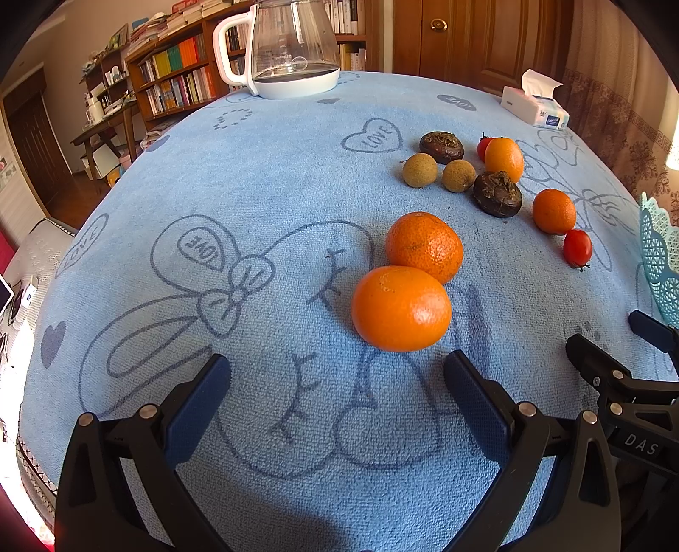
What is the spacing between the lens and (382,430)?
0.091 metres

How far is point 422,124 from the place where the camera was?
9.86 inches

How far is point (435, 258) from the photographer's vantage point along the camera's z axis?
110 millimetres

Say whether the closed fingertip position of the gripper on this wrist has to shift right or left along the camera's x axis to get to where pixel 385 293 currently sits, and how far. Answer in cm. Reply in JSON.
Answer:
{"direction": "right", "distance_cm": 1.8}

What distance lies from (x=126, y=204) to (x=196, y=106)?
1.460 meters

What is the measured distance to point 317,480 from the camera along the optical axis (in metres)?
0.079

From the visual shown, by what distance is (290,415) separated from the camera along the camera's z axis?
0.095 meters

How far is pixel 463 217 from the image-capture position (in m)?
0.163

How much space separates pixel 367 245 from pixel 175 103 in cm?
178.9

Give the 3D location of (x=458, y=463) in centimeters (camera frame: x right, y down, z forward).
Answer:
(5.0, 7.6, 7.9)

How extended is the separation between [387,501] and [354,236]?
13.8 centimetres

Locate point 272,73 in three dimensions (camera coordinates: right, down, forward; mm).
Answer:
(-97, -315, 298)

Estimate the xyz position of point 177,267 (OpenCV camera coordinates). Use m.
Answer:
(-0.099, -0.008, 0.141)

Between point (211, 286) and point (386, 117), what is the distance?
26.2 centimetres

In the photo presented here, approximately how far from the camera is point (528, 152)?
22.8 cm

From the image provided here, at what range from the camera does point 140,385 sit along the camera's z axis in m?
0.096

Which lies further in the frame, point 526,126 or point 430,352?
point 526,126

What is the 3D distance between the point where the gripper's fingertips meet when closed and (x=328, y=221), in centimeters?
7.8

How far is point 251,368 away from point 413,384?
71 millimetres

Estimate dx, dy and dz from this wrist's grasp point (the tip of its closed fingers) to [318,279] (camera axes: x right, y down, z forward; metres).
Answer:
(-0.009, -0.035, 0.006)

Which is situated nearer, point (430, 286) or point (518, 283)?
point (430, 286)

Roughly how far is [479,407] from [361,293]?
0.204 feet

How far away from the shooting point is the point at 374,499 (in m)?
0.074

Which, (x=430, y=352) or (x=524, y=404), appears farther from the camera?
(x=430, y=352)

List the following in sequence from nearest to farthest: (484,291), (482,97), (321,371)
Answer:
(321,371)
(484,291)
(482,97)

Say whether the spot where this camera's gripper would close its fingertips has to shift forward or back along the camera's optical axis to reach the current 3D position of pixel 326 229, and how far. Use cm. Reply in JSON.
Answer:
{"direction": "forward", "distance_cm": 2.8}

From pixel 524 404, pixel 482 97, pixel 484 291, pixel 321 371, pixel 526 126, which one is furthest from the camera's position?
pixel 482 97
